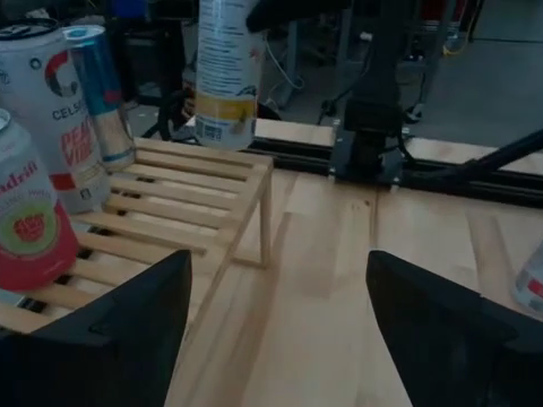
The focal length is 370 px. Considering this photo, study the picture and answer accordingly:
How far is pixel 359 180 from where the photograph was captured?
25.16 inches

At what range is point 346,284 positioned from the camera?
1.577 feet

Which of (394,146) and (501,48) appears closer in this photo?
(394,146)

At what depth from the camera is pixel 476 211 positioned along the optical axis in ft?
1.97

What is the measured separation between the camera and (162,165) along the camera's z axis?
15.64 inches

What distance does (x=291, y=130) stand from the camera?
798 millimetres

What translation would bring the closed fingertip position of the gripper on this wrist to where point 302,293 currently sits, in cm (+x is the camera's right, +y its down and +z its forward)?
(3.5, 9.5, 35.9)

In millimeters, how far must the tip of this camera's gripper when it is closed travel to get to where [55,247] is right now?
215

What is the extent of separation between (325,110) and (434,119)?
804 millimetres

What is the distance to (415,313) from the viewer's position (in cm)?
8.2

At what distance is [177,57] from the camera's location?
2.90 meters

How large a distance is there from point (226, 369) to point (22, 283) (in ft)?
0.74

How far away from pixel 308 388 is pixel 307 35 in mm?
3445

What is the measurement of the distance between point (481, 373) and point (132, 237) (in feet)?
0.96

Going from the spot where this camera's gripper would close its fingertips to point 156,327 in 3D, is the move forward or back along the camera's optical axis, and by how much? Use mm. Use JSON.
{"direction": "back", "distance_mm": 34}

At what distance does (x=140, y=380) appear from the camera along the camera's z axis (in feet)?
0.23

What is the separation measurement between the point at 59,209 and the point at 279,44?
128.05 inches

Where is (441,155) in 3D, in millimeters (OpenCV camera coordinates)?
(328, -93, 727)

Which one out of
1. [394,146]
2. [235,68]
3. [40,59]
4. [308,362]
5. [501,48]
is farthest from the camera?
[501,48]

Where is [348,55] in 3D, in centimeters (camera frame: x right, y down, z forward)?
(61.6, -118.3, 297.6)

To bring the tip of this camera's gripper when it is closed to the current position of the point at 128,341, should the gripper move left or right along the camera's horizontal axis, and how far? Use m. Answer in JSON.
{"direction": "left", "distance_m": 0.029}

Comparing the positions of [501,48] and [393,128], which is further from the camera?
[501,48]

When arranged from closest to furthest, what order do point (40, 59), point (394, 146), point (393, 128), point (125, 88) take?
point (40, 59)
point (393, 128)
point (394, 146)
point (125, 88)

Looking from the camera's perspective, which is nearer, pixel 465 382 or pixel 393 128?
pixel 465 382

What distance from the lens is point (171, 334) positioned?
0.09 meters

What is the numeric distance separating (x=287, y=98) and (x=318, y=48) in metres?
0.88

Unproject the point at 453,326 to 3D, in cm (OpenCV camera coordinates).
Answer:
(3.4, 2.3, 7.0)
